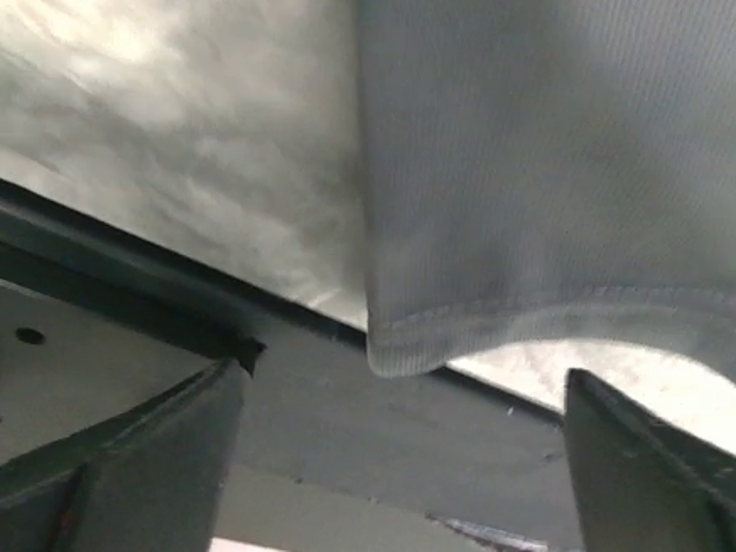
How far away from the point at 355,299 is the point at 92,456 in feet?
0.25

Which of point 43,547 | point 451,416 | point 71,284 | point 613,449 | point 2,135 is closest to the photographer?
point 43,547

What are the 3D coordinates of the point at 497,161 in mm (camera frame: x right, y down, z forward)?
(25, -23, 129)

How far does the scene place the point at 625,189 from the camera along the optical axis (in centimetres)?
13.4

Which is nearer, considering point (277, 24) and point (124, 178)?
point (277, 24)

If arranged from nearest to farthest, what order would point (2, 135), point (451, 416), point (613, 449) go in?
point (613, 449)
point (2, 135)
point (451, 416)

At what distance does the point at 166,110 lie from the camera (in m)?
0.12

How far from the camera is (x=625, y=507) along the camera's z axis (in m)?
0.10

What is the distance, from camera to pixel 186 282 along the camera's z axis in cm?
15.4

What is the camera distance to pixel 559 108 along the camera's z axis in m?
0.12

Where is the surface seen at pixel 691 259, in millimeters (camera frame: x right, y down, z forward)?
(76, -4, 149)

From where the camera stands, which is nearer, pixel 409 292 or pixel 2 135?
pixel 2 135

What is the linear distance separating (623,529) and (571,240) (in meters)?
0.07

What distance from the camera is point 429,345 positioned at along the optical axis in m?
0.17

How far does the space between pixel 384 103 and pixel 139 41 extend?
42 mm

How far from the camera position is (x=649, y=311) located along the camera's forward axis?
6.31 inches

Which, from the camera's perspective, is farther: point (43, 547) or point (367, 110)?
point (367, 110)

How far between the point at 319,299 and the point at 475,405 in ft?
0.21

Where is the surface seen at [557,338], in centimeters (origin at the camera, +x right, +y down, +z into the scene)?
(4.9, 1.6, 16.7)

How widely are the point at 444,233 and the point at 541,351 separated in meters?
0.05

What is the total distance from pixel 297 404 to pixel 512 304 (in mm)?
70

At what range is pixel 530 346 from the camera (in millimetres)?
173

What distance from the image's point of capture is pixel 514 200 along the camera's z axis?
136 millimetres
